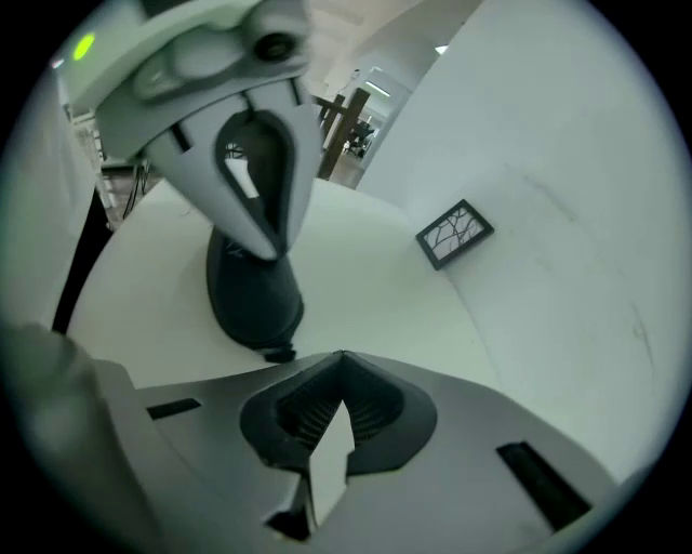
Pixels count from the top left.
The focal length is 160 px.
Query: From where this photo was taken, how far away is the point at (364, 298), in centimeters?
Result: The point at (364, 298) sits about 21.9 cm away.
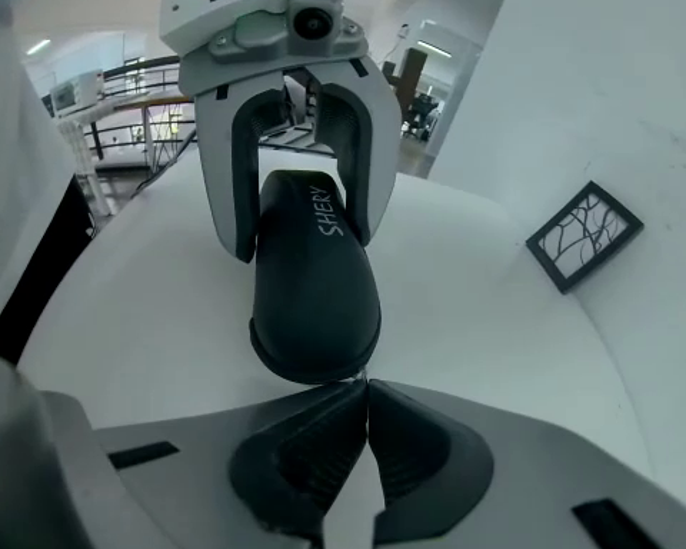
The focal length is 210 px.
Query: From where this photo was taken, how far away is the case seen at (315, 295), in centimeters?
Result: The case seen at (315, 295) sits about 9.2 cm away.
